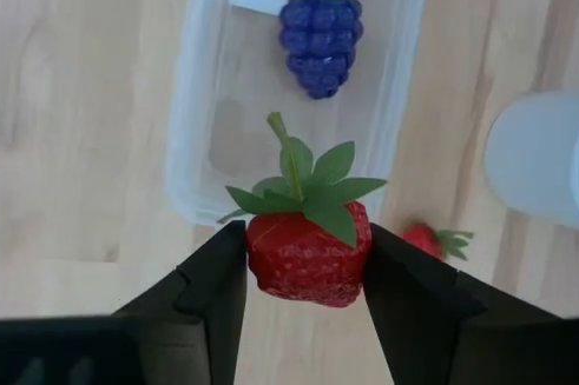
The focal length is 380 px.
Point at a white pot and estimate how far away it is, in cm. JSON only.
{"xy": [571, 154], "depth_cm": 21.7}
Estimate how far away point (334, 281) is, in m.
0.091
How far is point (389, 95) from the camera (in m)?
0.216
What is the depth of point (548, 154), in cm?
23.3
